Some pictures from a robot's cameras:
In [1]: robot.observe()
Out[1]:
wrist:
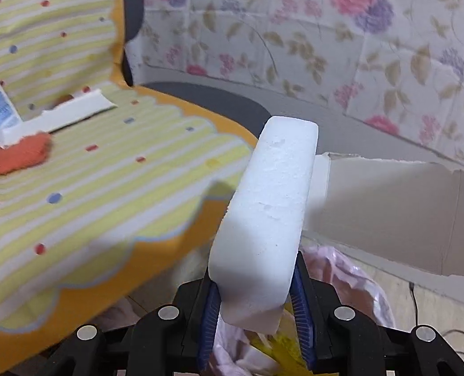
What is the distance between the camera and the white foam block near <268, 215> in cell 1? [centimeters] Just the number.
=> 10.1
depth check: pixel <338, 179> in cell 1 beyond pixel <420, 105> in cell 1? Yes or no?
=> no
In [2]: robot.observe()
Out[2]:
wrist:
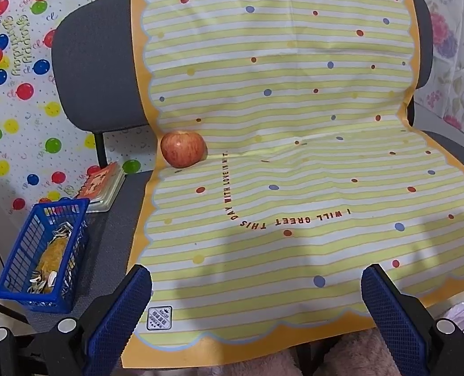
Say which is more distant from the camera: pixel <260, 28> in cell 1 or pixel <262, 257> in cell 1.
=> pixel <260, 28> in cell 1
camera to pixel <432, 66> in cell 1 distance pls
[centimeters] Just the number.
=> 37.9
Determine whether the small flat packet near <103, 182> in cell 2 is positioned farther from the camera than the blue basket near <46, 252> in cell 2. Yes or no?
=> yes
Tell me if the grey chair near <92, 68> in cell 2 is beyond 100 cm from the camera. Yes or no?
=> no
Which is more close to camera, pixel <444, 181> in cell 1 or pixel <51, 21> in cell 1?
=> pixel <444, 181> in cell 1
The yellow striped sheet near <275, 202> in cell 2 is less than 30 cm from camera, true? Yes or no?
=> no
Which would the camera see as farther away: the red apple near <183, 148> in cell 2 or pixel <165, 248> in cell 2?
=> red apple near <183, 148> in cell 2
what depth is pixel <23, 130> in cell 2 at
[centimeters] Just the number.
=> 54.4
